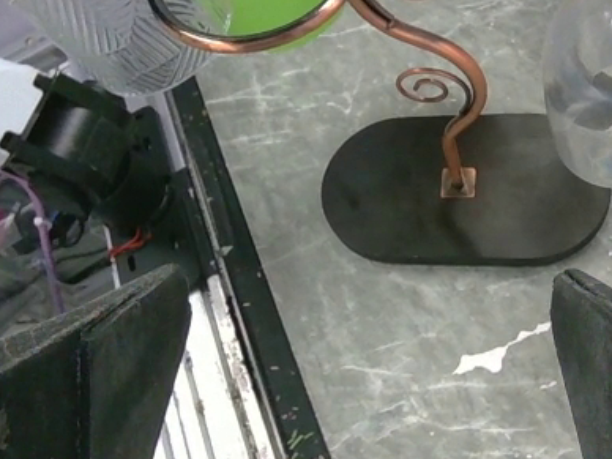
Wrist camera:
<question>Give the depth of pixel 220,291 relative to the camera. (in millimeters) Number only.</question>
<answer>517</answer>
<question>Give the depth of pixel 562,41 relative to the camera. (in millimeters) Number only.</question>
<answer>227</answer>
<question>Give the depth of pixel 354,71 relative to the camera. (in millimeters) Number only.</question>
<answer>555</answer>
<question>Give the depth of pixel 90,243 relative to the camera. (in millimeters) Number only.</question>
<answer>581</answer>
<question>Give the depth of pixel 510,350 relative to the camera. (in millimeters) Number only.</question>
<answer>415</answer>
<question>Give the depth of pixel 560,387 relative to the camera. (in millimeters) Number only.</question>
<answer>395</answer>
